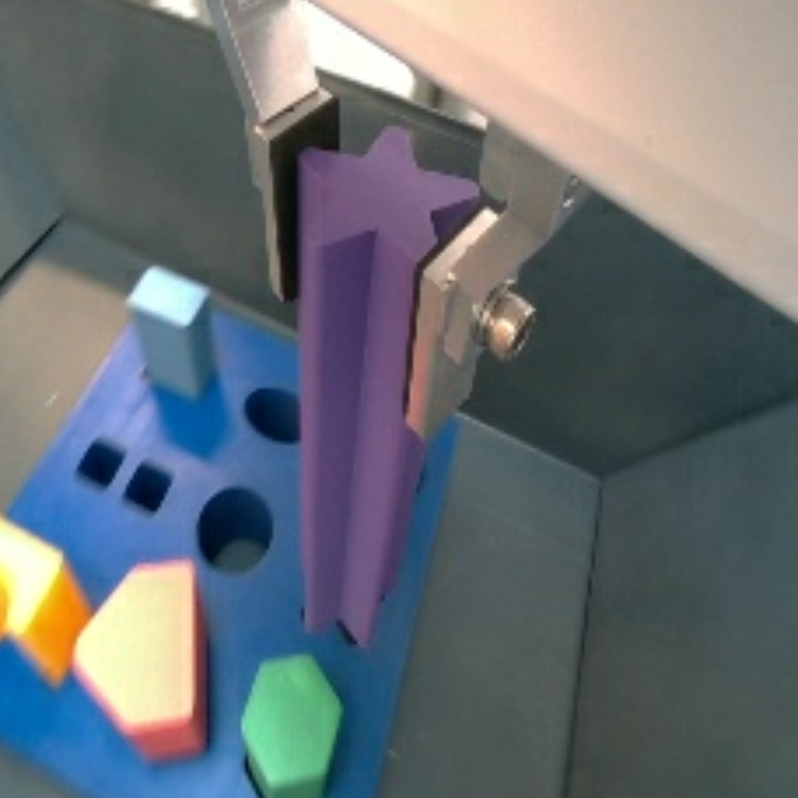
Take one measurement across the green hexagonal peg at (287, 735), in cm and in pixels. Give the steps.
Physical size ≈ 3.7 cm
Edges: (241, 725), (334, 745)
Size in pixels = √((334 - 241)² + (745 - 725)²) = 95 px
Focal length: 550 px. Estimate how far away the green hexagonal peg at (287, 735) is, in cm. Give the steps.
Depth = focal length × physical size / size in pixels = 550 × 3.7 / 95 = 21.4 cm
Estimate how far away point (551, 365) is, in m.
0.383
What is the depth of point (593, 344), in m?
0.364
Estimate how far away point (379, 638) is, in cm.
29.0
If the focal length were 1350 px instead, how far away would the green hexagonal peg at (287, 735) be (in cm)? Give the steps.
Depth = focal length × physical size / size in pixels = 1350 × 3.7 / 95 = 52.6 cm
